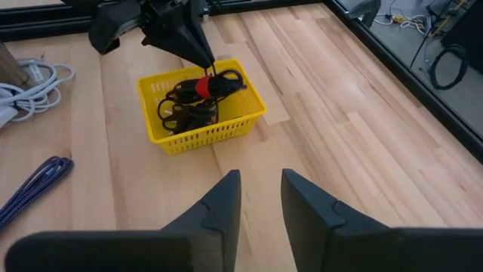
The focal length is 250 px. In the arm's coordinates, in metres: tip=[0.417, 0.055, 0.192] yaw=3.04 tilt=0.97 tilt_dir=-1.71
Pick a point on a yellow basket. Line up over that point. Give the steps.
Yellow basket: pixel (242, 108)
Spot straight below the gripper: (237, 256)
Error right in the image ~ 0.004 m
Error up in the image ~ 0.201 m
Image right, in the arm's axes = (cos(yaw), sin(yaw)) = (cos(3.04), sin(3.04)) = (-0.995, 0.101)
Image up, in the arm's axes = (-sin(yaw), cos(yaw)) = (-0.101, -0.995)
Move = error right * image right + error up * image up = 0.004 * (-0.995, 0.101) + 0.201 * (-0.101, -0.995) = (-0.024, -0.200) m
Target = tip + move = (0.417, 0.055) + (-0.024, -0.200) = (0.393, -0.145) m
Length of the move = sqrt((-0.024)**2 + (-0.200)**2) = 0.201 m
Lined up before moving (within 0.02 m)? 0.201 >= 0.02, so no
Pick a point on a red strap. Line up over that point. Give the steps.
Red strap: pixel (201, 85)
Spot straight below the gripper: (237, 256)
Error right in the image ~ -0.052 m
Error up in the image ~ 0.187 m
Image right, in the arm's axes = (cos(yaw), sin(yaw)) = (cos(3.04), sin(3.04)) = (-0.995, 0.101)
Image up, in the arm's axes = (-sin(yaw), cos(yaw)) = (-0.101, -0.995)
Move = error right * image right + error up * image up = -0.052 * (-0.995, 0.101) + 0.187 * (-0.101, -0.995) = (0.033, -0.191) m
Target = tip + move = (0.417, 0.055) + (0.033, -0.191) = (0.450, -0.136) m
Length of the move = sqrt(0.033**2 + (-0.191)**2) = 0.194 m
Lined up before moving (within 0.02 m)? 0.194 >= 0.02, so no
